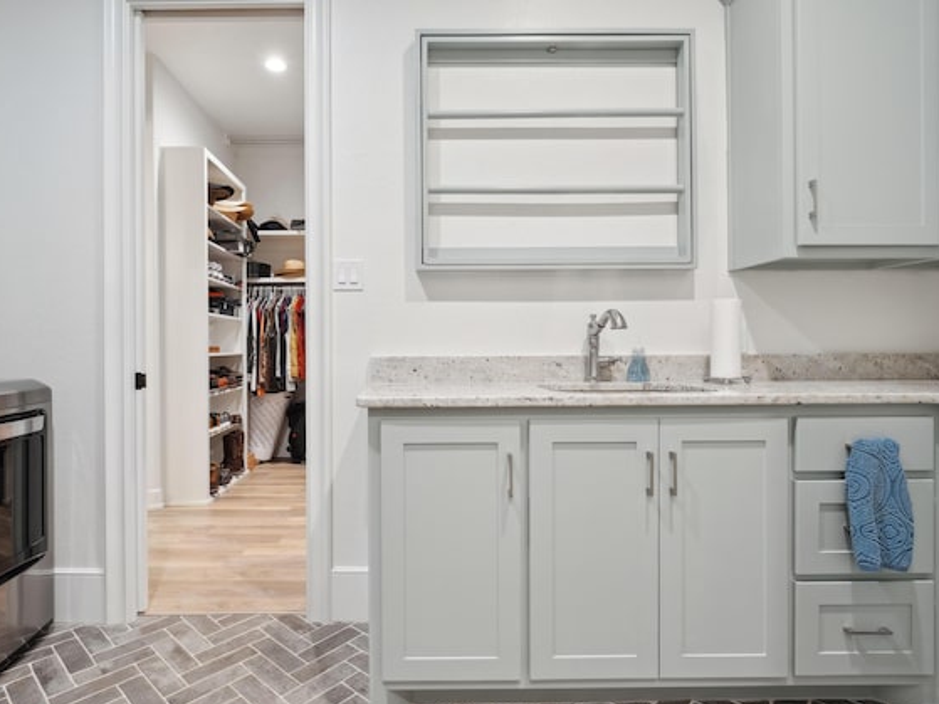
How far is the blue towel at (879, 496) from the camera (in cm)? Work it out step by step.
Edge pixels: (873, 437), (885, 571)
Actual size ≈ 35.8 cm
Apparent size = √((885 - 873)² + (571 - 437)²) = 135 px
Focal length ≈ 580 px
Distance from the camera = focal length · actual size / apparent size = 580 · 35.8 / 135 = 153.8 cm
